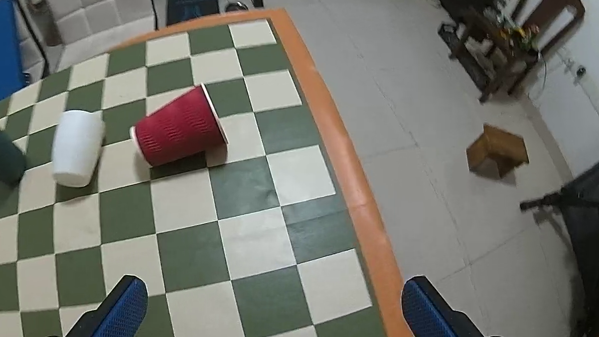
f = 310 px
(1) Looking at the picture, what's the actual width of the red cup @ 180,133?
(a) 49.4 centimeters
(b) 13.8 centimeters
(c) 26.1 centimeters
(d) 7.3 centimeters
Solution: d
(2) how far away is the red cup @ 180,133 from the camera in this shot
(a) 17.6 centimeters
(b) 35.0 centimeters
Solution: b
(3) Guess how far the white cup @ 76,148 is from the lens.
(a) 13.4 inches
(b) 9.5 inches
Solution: a
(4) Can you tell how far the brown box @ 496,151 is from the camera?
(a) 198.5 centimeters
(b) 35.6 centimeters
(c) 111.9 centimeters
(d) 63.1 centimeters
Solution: c
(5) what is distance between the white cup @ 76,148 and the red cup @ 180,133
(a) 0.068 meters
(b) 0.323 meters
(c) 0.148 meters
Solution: c
